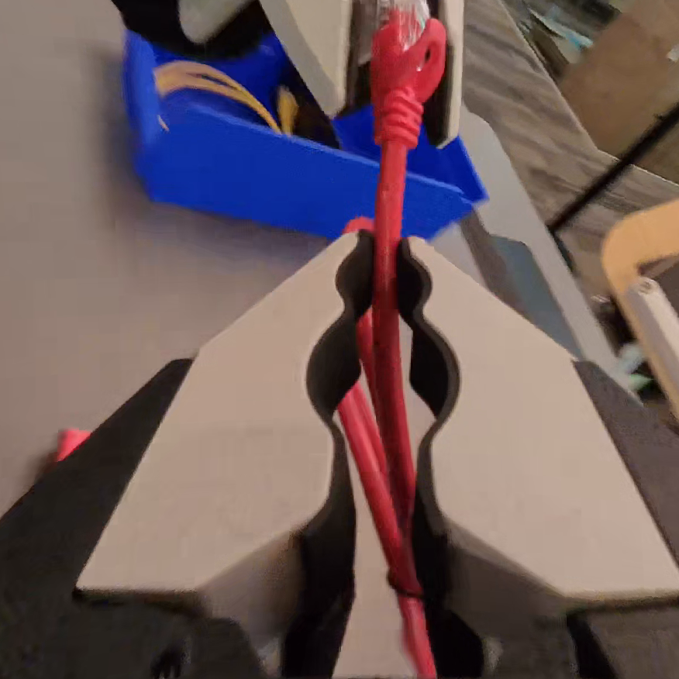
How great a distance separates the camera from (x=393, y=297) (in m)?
0.133

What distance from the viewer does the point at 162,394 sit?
0.296 feet

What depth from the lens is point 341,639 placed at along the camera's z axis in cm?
36.9

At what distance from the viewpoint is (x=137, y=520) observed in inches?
2.90

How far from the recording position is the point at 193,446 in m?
0.083
